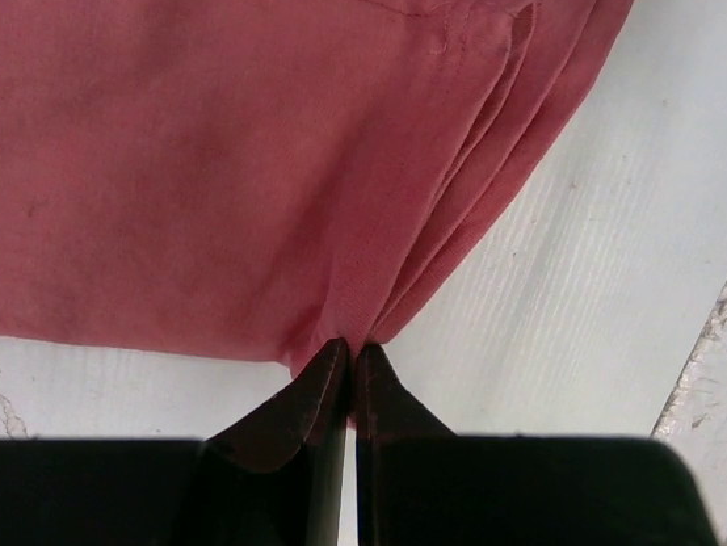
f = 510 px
Query: depth of point x=126, y=265
(in cm) Leave out the unit.
Result: 17.1
Query: If I'm looking through this camera, how far away is point x=668, y=331 (cm)? Leave out the unit.
Result: 24.3
Query: Can you measure point x=668, y=331 to point x=126, y=265 (cm)? Leave out the unit.
Result: 24.0
Query: depth of point x=256, y=141
(in cm) Leave out the unit.
Result: 16.9
